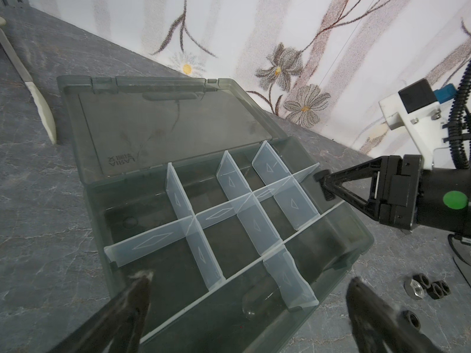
(1) Taking error as where the robot ended minus where it should be, in image x increasing rightward: if it should be at the black screw at (325, 189) but ended at the lid at (172, 122), is the error positive or negative?
Solution: negative
(2) In a horizontally flipped print of this photo, which half, right or left, should you tell a friend to check for the part of the smoky-grey organizer box at (340, 244)?
Solution: left
(3) In the camera view, does sliding the black screw at (325, 189) away from the lid at (172, 122) mean moving it left or right?
Solution: right
(4) Suppose a robot must pull the smoky-grey organizer box at (340, 244), not push it, so it ends up further off-centre in the image. Which side of the smoky-grey organizer box at (340, 244) should the gripper hold, right or left?
Solution: right
